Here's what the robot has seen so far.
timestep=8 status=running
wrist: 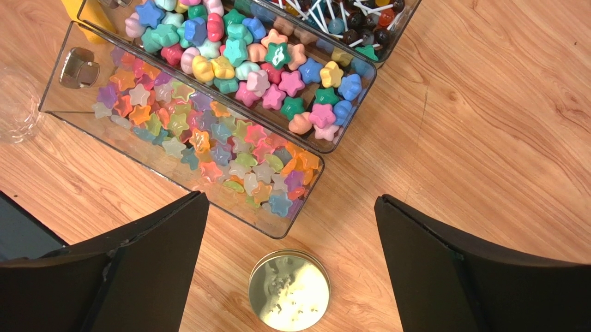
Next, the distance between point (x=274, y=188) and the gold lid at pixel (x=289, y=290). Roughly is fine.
4 in.

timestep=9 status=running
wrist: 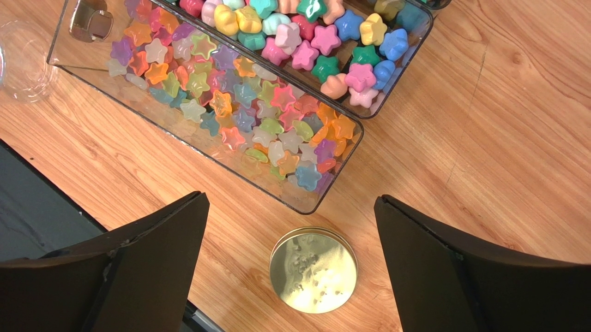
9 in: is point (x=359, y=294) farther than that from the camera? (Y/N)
Y.

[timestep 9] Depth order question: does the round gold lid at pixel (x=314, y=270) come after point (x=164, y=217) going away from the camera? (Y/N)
Y.

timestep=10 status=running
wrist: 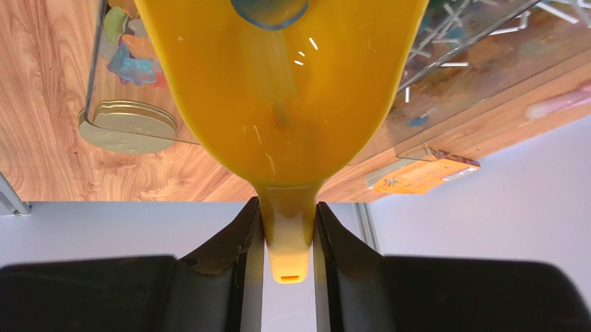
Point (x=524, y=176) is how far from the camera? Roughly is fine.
21 in.

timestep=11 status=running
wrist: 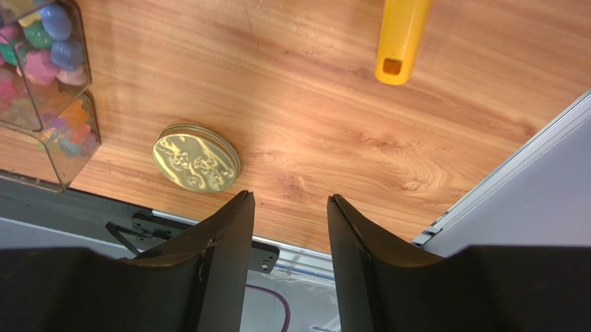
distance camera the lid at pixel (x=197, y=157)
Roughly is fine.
11 in.

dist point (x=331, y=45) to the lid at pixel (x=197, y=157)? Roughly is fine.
6 in.

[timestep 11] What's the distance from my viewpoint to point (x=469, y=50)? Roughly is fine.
8 in.

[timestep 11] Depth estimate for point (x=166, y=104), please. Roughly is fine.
10 in.

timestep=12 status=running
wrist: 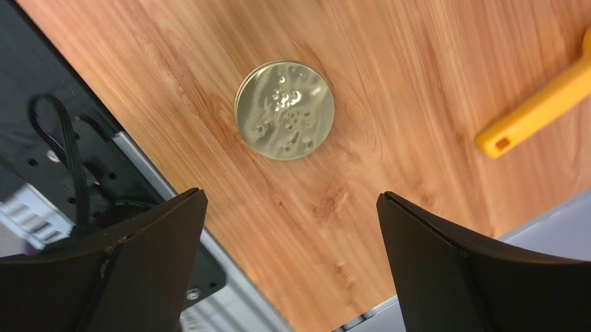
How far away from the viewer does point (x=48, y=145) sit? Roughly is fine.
9 in.

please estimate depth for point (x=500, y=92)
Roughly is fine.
11 in.

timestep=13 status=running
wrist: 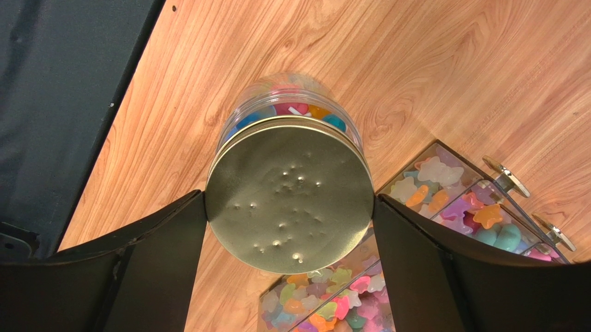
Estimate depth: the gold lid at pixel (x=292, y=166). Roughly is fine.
5 in.

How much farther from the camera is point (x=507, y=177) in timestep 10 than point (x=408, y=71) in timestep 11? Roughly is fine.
14 in.

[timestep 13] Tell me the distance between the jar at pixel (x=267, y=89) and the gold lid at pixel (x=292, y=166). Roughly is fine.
2 in.

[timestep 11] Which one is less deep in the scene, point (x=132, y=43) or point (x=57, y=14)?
Point (x=57, y=14).

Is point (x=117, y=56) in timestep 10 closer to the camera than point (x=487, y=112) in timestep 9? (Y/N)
Y.

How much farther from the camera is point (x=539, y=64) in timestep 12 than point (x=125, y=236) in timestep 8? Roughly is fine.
8 in.

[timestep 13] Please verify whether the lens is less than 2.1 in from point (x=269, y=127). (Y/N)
N.

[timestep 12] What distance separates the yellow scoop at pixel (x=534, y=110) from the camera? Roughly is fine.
11 in.

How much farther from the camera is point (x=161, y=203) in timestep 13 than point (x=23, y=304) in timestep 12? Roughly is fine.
7 in.

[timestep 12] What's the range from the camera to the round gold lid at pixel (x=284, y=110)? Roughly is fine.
10 in.

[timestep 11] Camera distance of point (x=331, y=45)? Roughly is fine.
8 in.

